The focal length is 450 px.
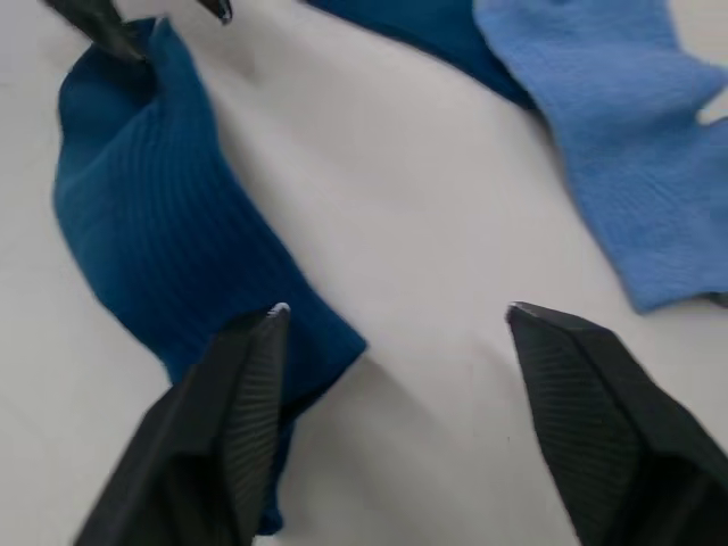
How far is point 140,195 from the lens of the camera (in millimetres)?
119

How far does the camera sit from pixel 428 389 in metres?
0.13

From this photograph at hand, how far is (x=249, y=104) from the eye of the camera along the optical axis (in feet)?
0.60

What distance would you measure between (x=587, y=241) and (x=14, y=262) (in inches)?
7.65

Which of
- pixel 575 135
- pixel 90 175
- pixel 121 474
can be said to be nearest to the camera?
pixel 121 474

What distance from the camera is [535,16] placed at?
0.21 m

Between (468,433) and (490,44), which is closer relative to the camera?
(468,433)

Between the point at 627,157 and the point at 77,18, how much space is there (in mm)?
208

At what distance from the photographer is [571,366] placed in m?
0.07

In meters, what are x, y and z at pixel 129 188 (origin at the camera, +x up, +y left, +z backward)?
(0.023, 0.065, -0.121)

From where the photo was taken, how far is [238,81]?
192 millimetres

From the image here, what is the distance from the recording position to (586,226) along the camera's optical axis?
0.17 meters

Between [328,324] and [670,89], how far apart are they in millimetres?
169

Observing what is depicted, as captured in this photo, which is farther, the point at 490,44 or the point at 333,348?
the point at 490,44

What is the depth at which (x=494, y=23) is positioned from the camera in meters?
0.21

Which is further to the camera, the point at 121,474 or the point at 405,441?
the point at 405,441

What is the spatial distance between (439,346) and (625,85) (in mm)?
137

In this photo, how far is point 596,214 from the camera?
0.548 feet

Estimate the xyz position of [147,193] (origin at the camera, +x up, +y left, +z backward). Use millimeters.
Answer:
(21, 58, -118)

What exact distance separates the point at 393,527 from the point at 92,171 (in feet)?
0.43

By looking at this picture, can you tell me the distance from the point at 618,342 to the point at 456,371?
0.07 m

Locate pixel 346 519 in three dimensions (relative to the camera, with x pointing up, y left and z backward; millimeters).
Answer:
(-64, 5, -114)

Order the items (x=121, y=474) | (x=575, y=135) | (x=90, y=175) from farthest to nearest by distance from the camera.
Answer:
(x=575, y=135)
(x=90, y=175)
(x=121, y=474)
